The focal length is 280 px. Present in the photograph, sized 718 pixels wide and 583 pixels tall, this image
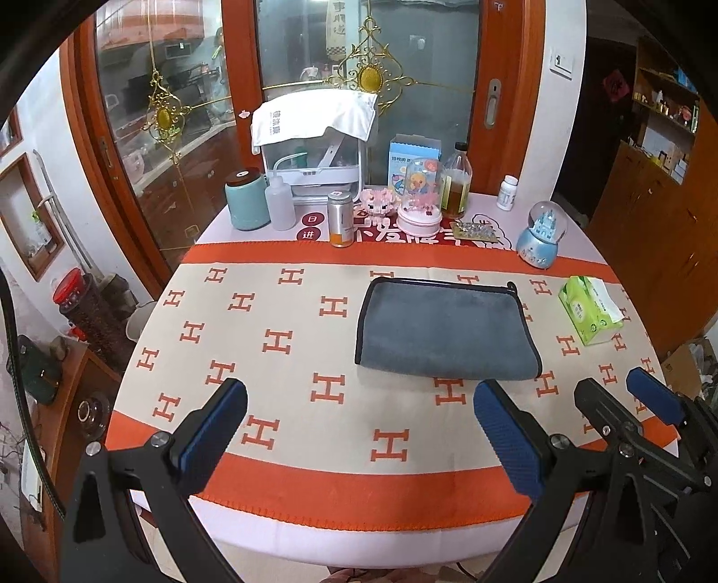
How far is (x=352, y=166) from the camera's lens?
1.993 feet

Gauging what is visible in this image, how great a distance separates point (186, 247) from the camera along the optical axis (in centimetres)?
107.5

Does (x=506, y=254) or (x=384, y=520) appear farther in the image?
(x=506, y=254)

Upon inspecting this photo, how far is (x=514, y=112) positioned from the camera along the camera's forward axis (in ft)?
1.84

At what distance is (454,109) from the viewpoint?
2.009 feet

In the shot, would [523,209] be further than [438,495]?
Yes

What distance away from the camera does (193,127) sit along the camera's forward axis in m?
0.66

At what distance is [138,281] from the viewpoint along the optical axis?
3.698 ft

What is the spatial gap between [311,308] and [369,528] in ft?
1.16

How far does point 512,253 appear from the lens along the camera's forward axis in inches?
22.56

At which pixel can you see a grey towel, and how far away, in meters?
(444, 329), 0.425 meters

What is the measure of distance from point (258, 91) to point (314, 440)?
83.4cm

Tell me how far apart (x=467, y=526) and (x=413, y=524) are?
0.07 m

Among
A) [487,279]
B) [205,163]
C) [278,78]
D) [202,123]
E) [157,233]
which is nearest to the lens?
[487,279]

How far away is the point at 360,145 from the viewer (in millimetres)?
566

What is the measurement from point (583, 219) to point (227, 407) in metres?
3.38

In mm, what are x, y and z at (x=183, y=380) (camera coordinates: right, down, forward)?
(-283, 124, 375)

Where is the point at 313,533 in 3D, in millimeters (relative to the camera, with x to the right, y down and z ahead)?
(-53, 275, 242)
